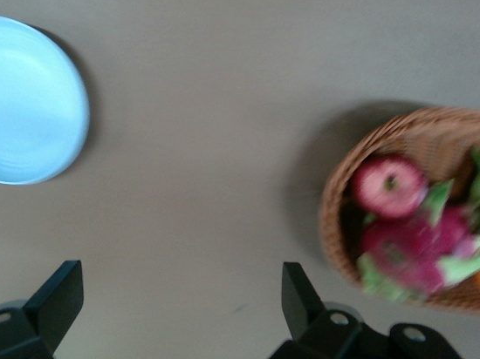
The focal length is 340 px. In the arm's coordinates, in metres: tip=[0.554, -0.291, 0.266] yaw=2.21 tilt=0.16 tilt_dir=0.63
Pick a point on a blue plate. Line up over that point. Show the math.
Blue plate: at (5, 102)
Where the gripper would land: (195, 150)
Error right in the image ≈ -0.229 m
Error up in the image ≈ 0.067 m
Image right, in the arm's axes = (cos(yaw), sin(yaw)) = (cos(2.21), sin(2.21)) = (-0.597, 0.803)
Image up, in the arm's axes = (-sin(yaw), cos(yaw)) = (-0.803, -0.597)
Move = error right × image right + error up × image up = -0.229 × (-0.597, 0.803) + 0.067 × (-0.803, -0.597) = (0.083, -0.224) m
Target = tip + move = (0.554, -0.291) + (0.083, -0.224) = (0.637, -0.515) m
Distance to move = √(0.083² + (-0.224)²) = 0.239 m
Already lined up (within 0.02 m)? 0.239 ≥ 0.02, so no
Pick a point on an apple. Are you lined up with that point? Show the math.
Apple: at (389, 185)
Where the gripper would land: (195, 150)
Error right in the image ≈ 0.208 m
Error up in the image ≈ -0.022 m
Image right, in the arm's axes = (cos(yaw), sin(yaw)) = (cos(2.21), sin(2.21)) = (-0.597, 0.803)
Image up, in the arm's axes = (-sin(yaw), cos(yaw)) = (-0.803, -0.597)
Move = error right × image right + error up × image up = 0.208 × (-0.597, 0.803) + (-0.022) × (-0.803, -0.597) = (-0.107, 0.180) m
Target = tip + move = (0.554, -0.291) + (-0.107, 0.180) = (0.447, -0.111) m
Distance to move = √((-0.107)² + 0.180²) = 0.209 m
Lined up (within 0.02 m)? 0.209 ≥ 0.02, so no
